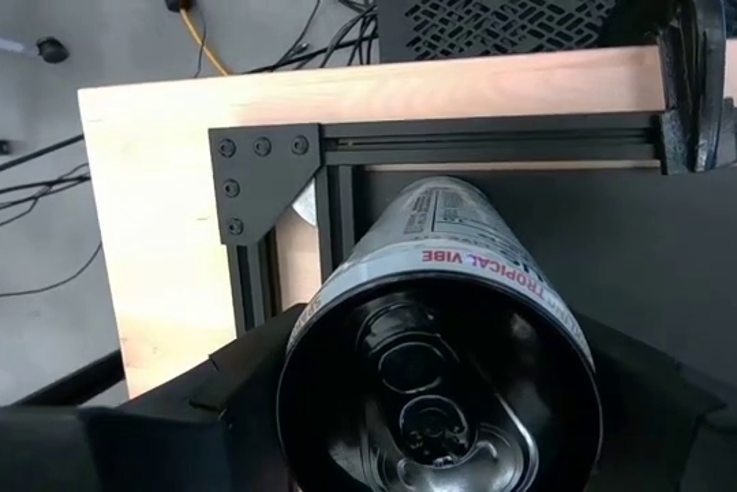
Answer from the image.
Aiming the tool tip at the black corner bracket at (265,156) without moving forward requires 0.069 m left and 0.024 m up.
